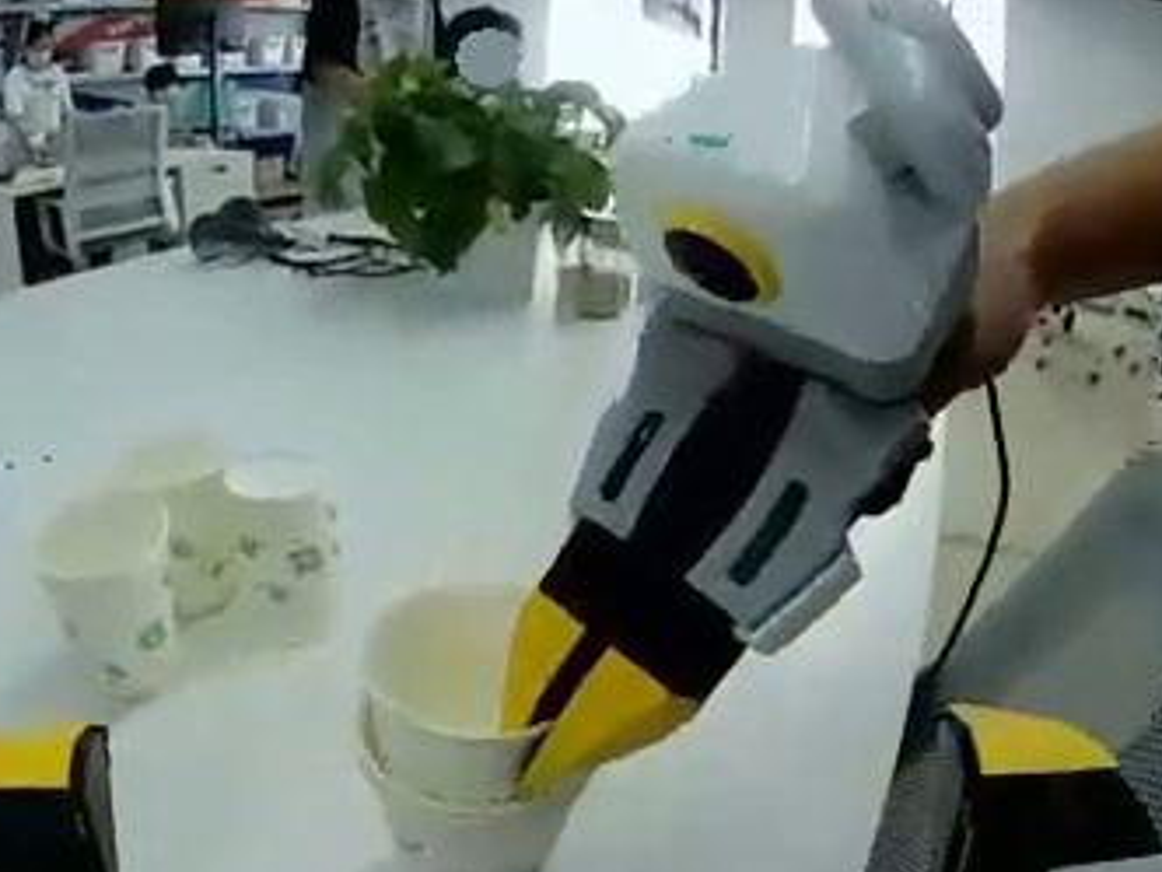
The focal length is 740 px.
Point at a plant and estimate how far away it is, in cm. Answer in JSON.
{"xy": [453, 159], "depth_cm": 77.1}
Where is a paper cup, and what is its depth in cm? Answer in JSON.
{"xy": [103, 551], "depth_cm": 28.0}
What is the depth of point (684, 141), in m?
0.134
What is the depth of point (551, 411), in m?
0.634
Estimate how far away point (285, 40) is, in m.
5.001
